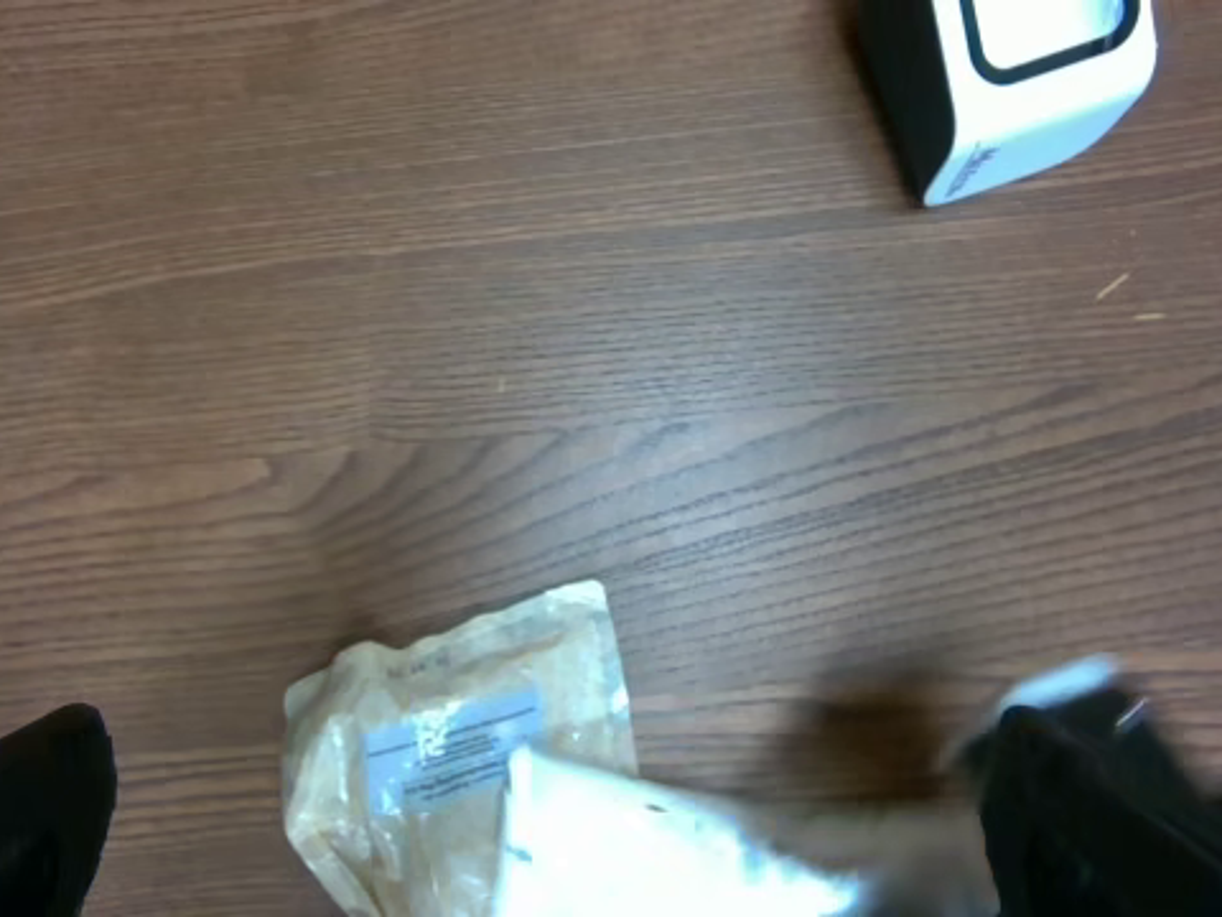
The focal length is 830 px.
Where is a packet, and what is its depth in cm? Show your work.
Location: (411, 717)
Edge pixels: (285, 819), (630, 721)
Size in the image = sqrt((630 - 285)^2 + (819 - 721)^2) = 359 px
True size: about 14.4 cm
Depth = focal length * true size / size in the image = 830 * 14.4 / 359 = 33.3 cm
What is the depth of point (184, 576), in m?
0.360
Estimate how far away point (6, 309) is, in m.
0.374
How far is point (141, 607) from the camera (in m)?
0.358
